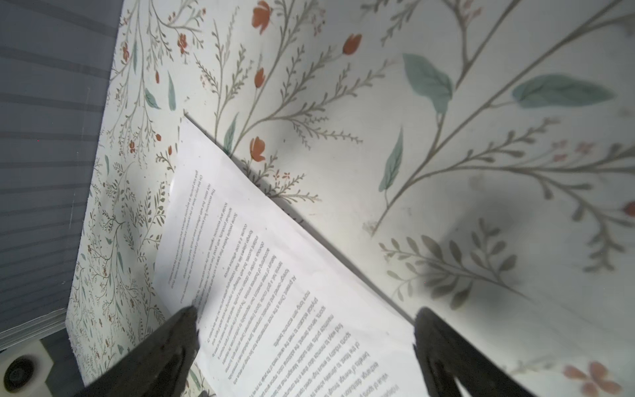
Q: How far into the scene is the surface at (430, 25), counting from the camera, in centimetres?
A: 8.9 cm.
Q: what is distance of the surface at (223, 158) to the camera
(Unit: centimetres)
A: 17.1 cm.
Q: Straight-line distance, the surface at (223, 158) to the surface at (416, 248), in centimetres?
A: 14.2 cm.
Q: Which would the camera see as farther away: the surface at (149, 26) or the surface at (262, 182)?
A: The surface at (149, 26).
